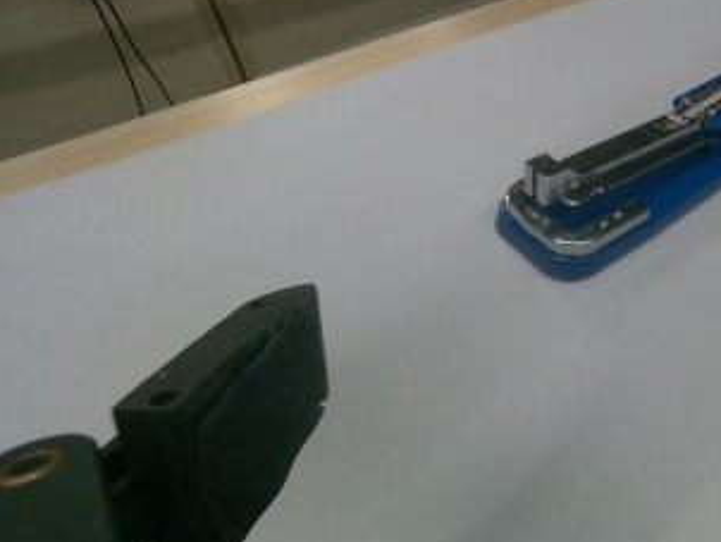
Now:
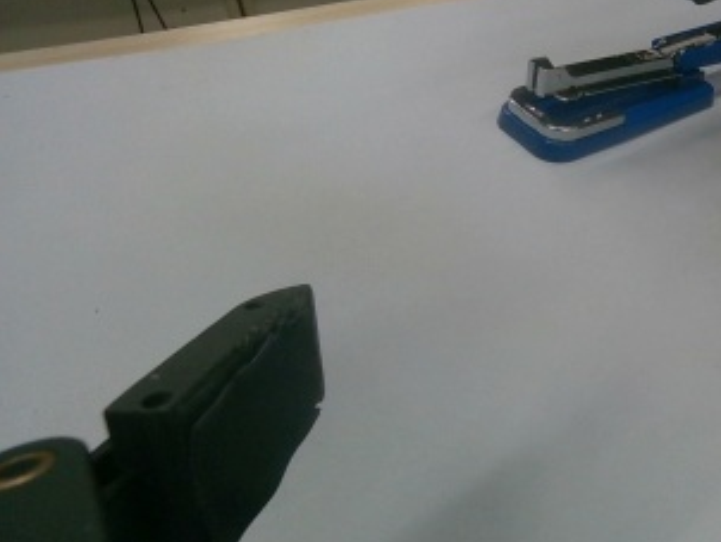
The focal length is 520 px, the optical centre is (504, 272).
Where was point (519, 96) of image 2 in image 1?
[518, 199]
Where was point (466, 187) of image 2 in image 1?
[463, 334]
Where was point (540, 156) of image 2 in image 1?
[551, 275]
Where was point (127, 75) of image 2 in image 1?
[70, 206]
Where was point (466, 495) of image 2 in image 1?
out of view
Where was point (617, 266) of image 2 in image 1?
[662, 448]
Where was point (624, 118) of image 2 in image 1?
[649, 211]
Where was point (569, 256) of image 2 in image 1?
[599, 438]
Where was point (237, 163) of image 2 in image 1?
[189, 327]
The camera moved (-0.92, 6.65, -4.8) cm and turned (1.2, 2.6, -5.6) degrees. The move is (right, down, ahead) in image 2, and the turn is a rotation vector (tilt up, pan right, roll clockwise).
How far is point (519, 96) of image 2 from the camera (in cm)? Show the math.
Match in image 1: (518, 199)
Lens distortion: small
With the camera's turn undone = (518, 199) rotated by (-1.2, -2.6, 5.6) degrees = (501, 211)
Shift in y = 211 - 96 = 115 px
Pixels from centre = 211 - 272 = -61 px
Depth = (focal length * move down - pixels from centre * move ahead) / shift = (520 * 6.65 - (-61) * (-4.8)) / 115 = (3458 - 292.8) / 115 = 3165.2 / 115 = 27.5 cm
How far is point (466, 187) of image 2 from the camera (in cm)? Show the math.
Match in image 1: (463, 334)
Lens distortion: small
With the camera's turn undone = (463, 334) rotated by (-1.2, -2.6, 5.6) degrees = (433, 340)
Shift in y = 340 - 187 = 153 px
Pixels from centre = 340 - 272 = 68 px
Depth = (focal length * move down - pixels from centre * move ahead) / shift = (520 * 6.65 - 68 * (-4.8)) / 153 = (3458 - (-326.4)) / 153 = 3784.4 / 153 = 24.7 cm
